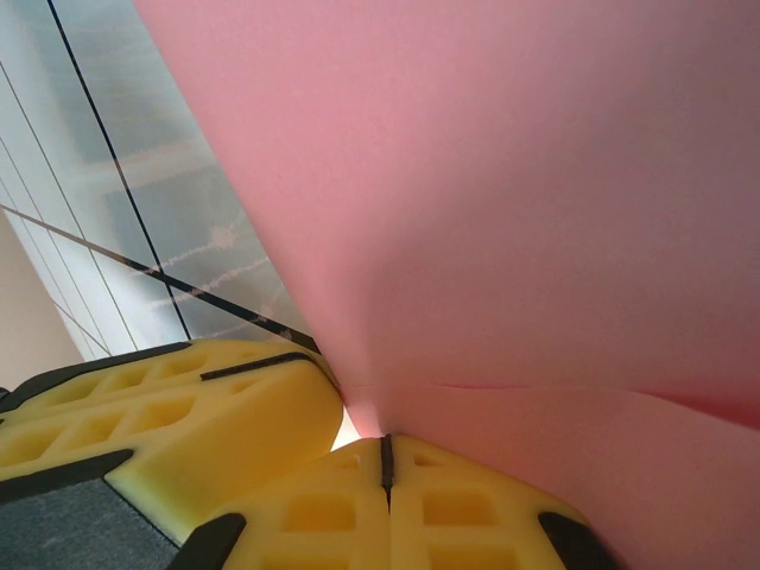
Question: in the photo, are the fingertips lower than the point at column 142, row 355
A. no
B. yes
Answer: B

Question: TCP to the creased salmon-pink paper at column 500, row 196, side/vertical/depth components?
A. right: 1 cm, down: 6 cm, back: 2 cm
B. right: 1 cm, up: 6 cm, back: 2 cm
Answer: B

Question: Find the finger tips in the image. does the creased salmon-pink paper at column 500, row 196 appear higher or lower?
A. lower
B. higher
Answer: B

